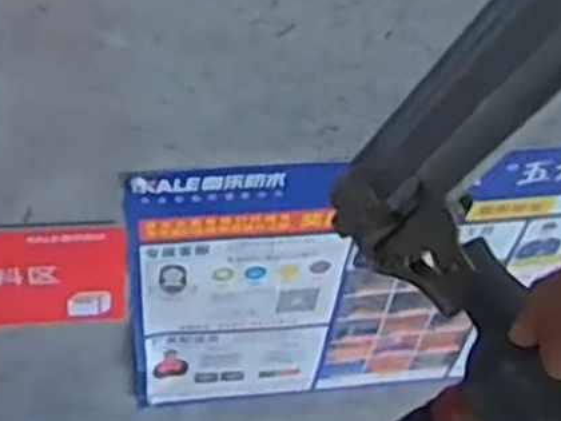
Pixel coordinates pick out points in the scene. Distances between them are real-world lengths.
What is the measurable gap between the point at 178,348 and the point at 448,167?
3.190ft

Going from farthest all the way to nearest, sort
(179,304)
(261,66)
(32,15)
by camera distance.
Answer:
(179,304)
(261,66)
(32,15)

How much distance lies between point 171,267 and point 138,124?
0.832ft

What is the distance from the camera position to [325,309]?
124.8cm

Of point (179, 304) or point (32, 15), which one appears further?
point (179, 304)

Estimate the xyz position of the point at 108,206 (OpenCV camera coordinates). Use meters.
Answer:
(-0.189, -0.004, 1.004)

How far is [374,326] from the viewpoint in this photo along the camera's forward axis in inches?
50.77

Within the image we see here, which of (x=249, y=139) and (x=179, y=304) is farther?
(x=179, y=304)

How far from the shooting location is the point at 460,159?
346 mm

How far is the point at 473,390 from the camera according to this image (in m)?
0.351

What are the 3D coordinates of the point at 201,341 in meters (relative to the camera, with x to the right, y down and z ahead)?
(-0.111, 0.182, 1.266)

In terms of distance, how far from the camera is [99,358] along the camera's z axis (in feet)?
4.134

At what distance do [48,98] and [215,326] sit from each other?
479 mm

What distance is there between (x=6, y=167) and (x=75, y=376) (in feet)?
1.511

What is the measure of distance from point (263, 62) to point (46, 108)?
21.0cm

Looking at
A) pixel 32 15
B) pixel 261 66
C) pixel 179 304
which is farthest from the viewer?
pixel 179 304

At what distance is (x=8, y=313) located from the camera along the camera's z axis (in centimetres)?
111.4

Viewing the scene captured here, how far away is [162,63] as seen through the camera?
844 millimetres

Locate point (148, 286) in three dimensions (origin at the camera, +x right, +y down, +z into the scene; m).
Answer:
(-0.165, 0.096, 1.141)

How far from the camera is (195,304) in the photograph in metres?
1.186

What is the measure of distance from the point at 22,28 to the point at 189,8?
0.472 feet

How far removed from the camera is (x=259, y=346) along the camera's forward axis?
51.11 inches
